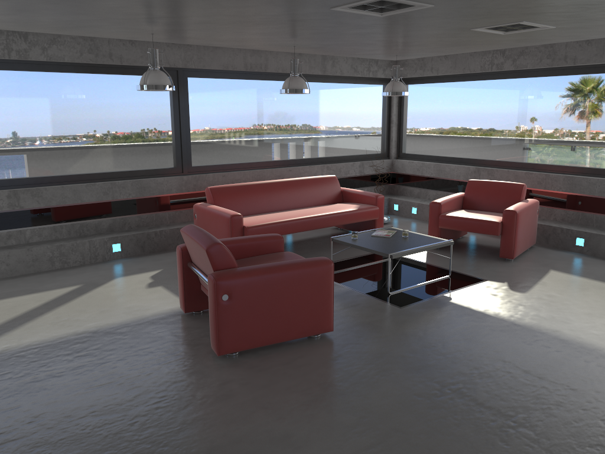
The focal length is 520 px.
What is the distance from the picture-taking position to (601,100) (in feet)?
23.2

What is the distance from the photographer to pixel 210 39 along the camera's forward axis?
5776 mm

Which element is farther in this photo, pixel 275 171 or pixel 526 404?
pixel 275 171

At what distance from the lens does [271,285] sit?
4.06 metres

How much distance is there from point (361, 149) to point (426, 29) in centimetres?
455

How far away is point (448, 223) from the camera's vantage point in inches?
272

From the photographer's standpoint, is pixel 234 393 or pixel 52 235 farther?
pixel 52 235

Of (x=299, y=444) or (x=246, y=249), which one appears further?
(x=246, y=249)

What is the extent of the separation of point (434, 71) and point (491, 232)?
3.62 meters

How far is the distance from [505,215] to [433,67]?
3.58 meters

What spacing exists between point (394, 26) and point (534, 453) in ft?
12.4

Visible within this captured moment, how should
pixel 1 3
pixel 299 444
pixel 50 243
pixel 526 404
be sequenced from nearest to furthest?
1. pixel 299 444
2. pixel 526 404
3. pixel 1 3
4. pixel 50 243

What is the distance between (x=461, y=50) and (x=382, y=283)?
134 inches

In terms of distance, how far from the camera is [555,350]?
164 inches

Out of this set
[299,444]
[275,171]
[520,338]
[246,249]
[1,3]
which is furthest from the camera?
[275,171]

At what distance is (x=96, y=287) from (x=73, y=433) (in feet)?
9.22

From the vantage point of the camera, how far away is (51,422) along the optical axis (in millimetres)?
3207

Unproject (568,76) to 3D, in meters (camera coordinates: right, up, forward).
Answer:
(3.75, 2.12, 7.38)

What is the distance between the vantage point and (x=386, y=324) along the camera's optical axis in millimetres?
4666

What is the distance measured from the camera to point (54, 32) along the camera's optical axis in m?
5.26

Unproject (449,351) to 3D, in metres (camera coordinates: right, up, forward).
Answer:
(1.17, -0.98, 4.14)

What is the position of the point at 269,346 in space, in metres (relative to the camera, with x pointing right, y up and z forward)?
(-0.27, -0.96, 4.25)

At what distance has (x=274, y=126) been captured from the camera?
8.46 m
